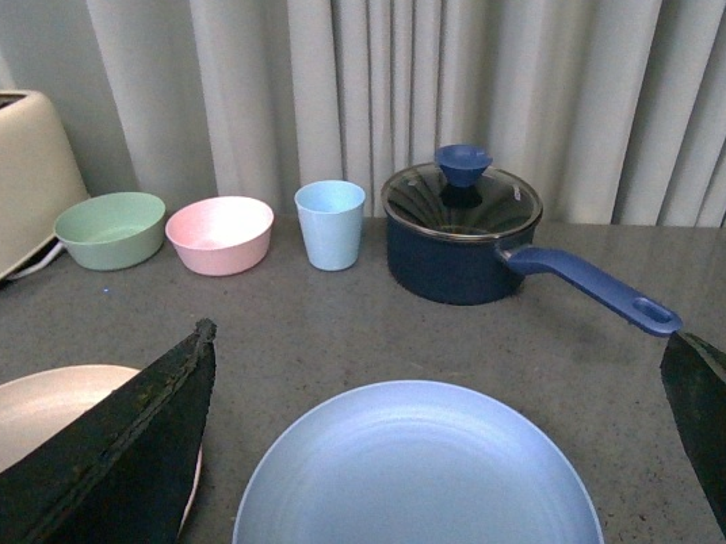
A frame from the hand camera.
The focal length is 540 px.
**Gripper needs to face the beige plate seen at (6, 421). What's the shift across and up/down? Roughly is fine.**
Adjust 30 cm to the left and 26 cm down.

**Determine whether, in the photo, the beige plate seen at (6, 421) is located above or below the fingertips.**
The beige plate seen at (6, 421) appears below the fingertips in the photo.

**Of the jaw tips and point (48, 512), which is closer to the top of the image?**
The jaw tips are nearer the top of the image than point (48, 512).

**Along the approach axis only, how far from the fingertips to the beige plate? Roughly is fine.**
The beige plate is 20 cm ahead.

